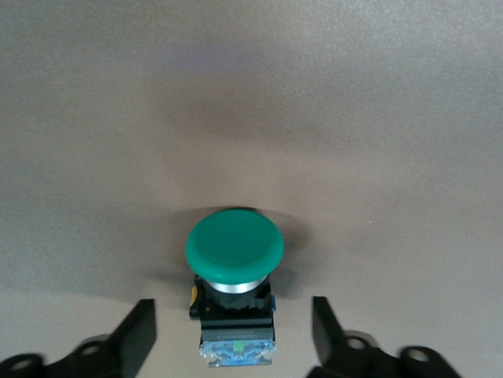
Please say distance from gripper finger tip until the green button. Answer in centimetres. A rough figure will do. about 6 cm
